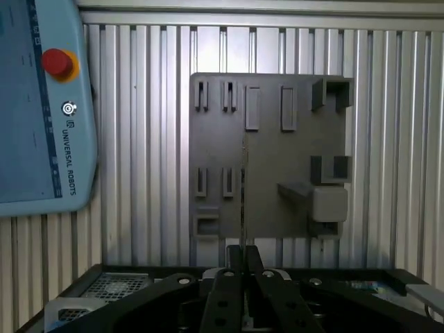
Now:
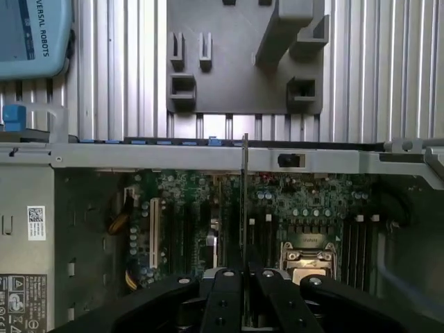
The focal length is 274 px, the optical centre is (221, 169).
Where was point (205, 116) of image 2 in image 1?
[226, 239]
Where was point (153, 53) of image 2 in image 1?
[176, 179]
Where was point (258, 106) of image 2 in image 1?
[279, 232]
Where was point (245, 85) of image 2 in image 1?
[266, 212]
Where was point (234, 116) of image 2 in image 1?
[256, 239]
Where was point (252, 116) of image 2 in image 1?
[273, 238]
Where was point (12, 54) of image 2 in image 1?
[39, 192]
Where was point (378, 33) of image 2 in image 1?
[397, 157]
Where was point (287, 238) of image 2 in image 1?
out of view
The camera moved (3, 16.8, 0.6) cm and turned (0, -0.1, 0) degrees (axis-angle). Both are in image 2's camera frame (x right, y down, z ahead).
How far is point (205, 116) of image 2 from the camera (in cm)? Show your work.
Same point in image 1: (226, 239)
Lens distortion: small
Without the rotation = (226, 239) rotated by (0, 0.1, 0) degrees = (226, 239)
Disparity in y = 239 − 116 = 123 px
Pixels from centre = 239 − 169 = 70 px
Depth = (focal length × move down − pixels from centre × move ahead) / disparity = (274 × 16.8 − 70 × 0.6) / 123 = (4603.2 − 42) / 123 = 4561.2 / 123 = 37.1 cm
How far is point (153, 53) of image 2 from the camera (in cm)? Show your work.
Same point in image 1: (176, 179)
Lens distortion: small
Without the rotation = (176, 179) rotated by (0, 0.1, 0) degrees = (176, 179)
Disparity in y = 179 − 53 = 126 px
Pixels from centre = 179 − 169 = 10 px
Depth = (focal length × move down − pixels from centre × move ahead) / disparity = (274 × 16.8 − 10 × 0.6) / 126 = (4603.2 − 6) / 126 = 4597.2 / 126 = 36.5 cm
